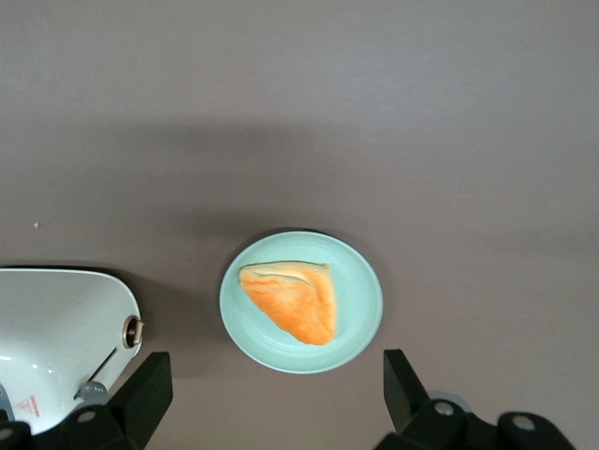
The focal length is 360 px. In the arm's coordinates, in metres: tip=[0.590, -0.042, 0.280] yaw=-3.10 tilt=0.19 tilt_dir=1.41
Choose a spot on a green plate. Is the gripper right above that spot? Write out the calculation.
Green plate: pixel (265, 342)
Going straight down, the gripper lands at: (304, 196)
Offset right in the image ≈ -0.057 m
Offset up in the image ≈ -0.196 m
Image right, in the arm's axes = (cos(yaw), sin(yaw)) = (cos(-3.10), sin(-3.10)) = (-0.999, -0.042)
Image up, in the arm's axes = (-sin(yaw), cos(yaw)) = (0.042, -0.999)
Move = offset right × image right + offset up × image up = -0.057 × (-0.999, -0.042) + (-0.196) × (0.042, -0.999) = (0.049, 0.198) m
Goal = tip + move = (0.590, -0.042) + (0.049, 0.198) = (0.639, 0.156) m
Length of the move = √(0.049² + 0.198²) = 0.204 m
Lined up (within 0.02 m)? 0.204 ≥ 0.02, so no
